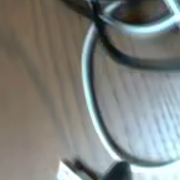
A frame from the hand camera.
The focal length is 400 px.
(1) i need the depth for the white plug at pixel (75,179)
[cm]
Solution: approx. 21 centimeters
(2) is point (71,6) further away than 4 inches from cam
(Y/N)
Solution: Y
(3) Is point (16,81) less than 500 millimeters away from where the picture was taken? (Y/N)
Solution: Y
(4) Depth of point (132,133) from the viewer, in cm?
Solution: approx. 19 centimeters
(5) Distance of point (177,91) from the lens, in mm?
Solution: approx. 173 millimeters
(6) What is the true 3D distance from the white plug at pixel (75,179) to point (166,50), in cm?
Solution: approx. 8 centimeters
